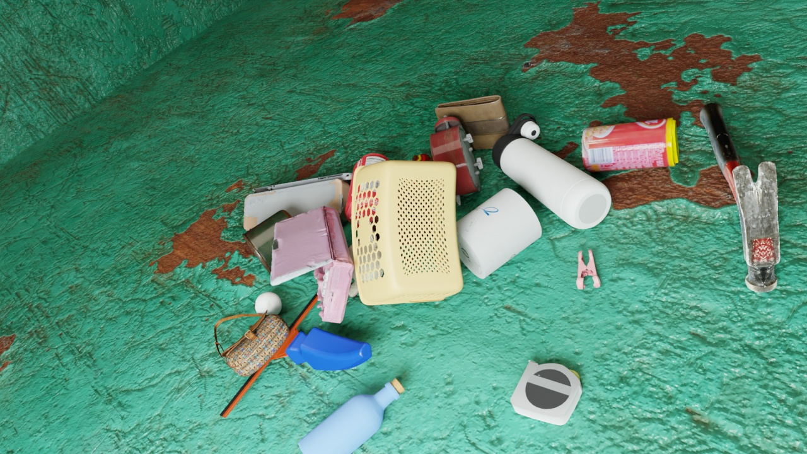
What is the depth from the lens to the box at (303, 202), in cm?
107.6
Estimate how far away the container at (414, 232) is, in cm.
76.1
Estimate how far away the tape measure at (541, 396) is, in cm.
61.7
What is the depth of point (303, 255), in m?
0.776
